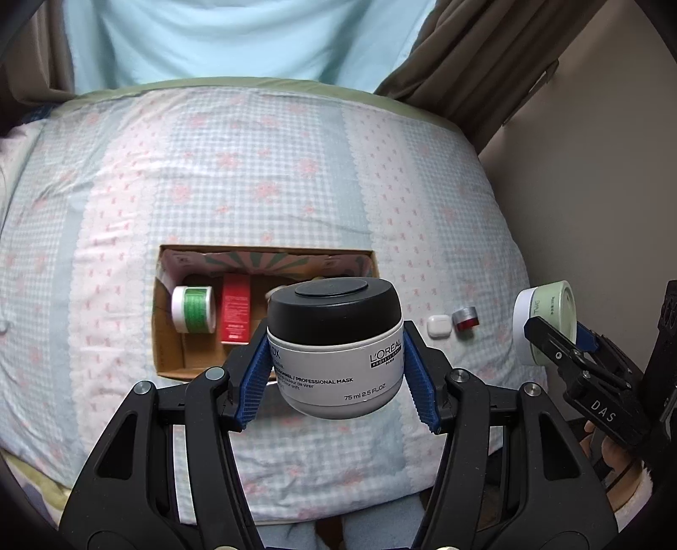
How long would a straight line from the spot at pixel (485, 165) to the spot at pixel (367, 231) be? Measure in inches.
31.0 inches
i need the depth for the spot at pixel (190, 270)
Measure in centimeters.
36.5 centimeters
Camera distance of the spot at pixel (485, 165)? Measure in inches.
36.9 inches
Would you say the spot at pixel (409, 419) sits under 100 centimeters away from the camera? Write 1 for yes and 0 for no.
1
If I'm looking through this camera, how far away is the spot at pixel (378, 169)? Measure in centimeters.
59.1 centimeters
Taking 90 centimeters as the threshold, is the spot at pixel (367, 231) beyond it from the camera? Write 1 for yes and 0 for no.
0
